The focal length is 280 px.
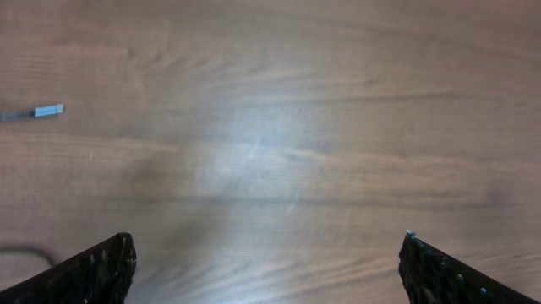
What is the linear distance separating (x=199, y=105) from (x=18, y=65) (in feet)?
0.720

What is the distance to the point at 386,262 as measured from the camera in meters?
0.429

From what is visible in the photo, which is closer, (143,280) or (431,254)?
(431,254)

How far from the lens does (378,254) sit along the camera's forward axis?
0.427 m

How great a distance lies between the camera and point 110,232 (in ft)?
1.125

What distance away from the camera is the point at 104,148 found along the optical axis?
0.347m

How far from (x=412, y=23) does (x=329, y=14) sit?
0.157m

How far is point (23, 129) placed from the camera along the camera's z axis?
328mm

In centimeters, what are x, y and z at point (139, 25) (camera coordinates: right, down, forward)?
(-17.8, -17.1, 36.7)

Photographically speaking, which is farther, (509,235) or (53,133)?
(509,235)

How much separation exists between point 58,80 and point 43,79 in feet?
0.054

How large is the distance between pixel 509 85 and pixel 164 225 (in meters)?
0.647

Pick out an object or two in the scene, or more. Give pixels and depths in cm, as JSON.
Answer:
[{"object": "small silver plug", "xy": [49, 110], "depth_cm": 33.5}]

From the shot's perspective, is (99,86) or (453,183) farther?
(453,183)

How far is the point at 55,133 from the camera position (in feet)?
1.102

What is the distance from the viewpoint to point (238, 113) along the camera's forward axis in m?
0.390

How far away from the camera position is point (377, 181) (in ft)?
1.423

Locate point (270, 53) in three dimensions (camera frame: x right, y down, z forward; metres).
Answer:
(-0.002, -0.146, 0.406)
